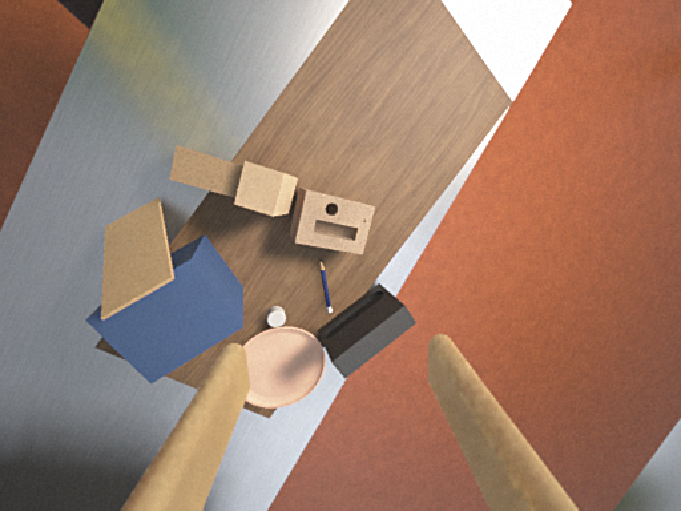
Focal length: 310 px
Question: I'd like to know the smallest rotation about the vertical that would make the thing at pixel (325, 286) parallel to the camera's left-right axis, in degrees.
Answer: 81

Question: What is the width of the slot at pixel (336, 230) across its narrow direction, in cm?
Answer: 2.0

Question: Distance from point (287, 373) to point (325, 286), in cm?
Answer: 17.0

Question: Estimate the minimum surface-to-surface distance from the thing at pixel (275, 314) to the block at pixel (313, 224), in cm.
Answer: 11.9

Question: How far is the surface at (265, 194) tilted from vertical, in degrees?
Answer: 69

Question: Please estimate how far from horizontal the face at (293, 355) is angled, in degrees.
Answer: 0

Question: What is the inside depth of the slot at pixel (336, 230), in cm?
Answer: 2.0

